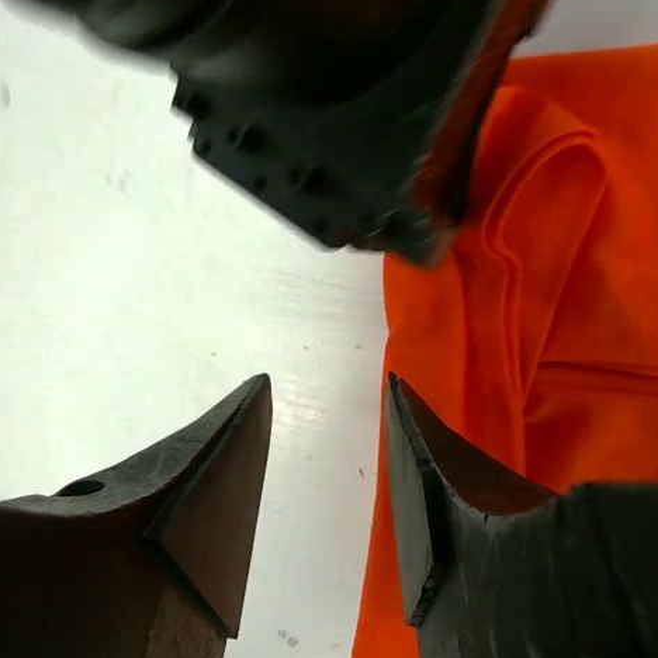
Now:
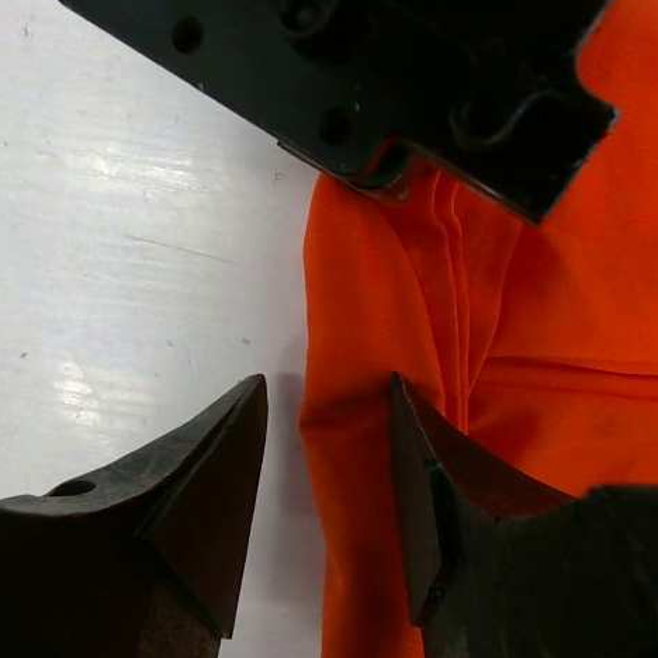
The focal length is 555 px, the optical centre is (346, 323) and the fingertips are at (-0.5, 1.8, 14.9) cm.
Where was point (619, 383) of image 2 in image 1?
out of view
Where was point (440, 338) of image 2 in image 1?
[496, 345]
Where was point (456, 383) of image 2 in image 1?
[506, 386]
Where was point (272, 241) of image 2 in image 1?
[375, 271]
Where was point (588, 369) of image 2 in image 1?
[637, 373]
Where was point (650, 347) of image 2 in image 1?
out of view
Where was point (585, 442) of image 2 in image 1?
[638, 439]
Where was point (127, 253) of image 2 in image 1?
[278, 284]
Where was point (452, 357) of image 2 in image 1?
[501, 363]
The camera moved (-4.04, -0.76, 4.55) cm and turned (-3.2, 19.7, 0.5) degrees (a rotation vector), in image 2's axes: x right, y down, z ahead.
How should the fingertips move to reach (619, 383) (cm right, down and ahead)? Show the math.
Same point in image 1: out of view, so can't triangulate
Depth ≈ 16.1 cm
Right of the camera = (x - centre x) * depth / focal length = (619 - 346) * 16.1 / 555 = 7.9 cm
Down from the camera = (y - centre y) * depth / focal length = (383 - 323) * 16.1 / 555 = 1.7 cm
From the fingertips = (right, down, depth) - fingertips = (7.9, 1.7, 16.1) - (-0.5, 1.8, 14.9) = (8.4, -0.1, 1.2) cm
Between the fingers? no
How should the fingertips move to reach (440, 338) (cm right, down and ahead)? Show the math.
Same point in image 1: (496, 345)
Lens distortion: small
Without the rotation = (496, 345) rotated by (3.2, -19.7, -0.5) degrees = (302, 313)
Parallax in x = 302 - 440 = -138 px
Pixels from centre = 302 - 346 = -44 px
Depth = (focal length * move right - pixels from centre * move ahead) / parallax = (555 * (-4.04) - (-44) * 4.55) / (-138) = (-2242.2 - (-200.2)) / (-138) = -2042 / (-138) = 14.8 cm
Right of the camera = (x - centre x) * depth / focal length = (440 - 346) * 14.8 / 555 = 2.5 cm
Down from the camera = (y - centre y) * depth / focal length = (338 - 323) * 14.8 / 555 = 0.4 cm
From the fingertips = (right, down, depth) - fingertips = (2.5, 0.4, 14.8) - (-0.5, 1.8, 14.9) = (3.0, -1.4, -0.1) cm
Between the fingers? maybe
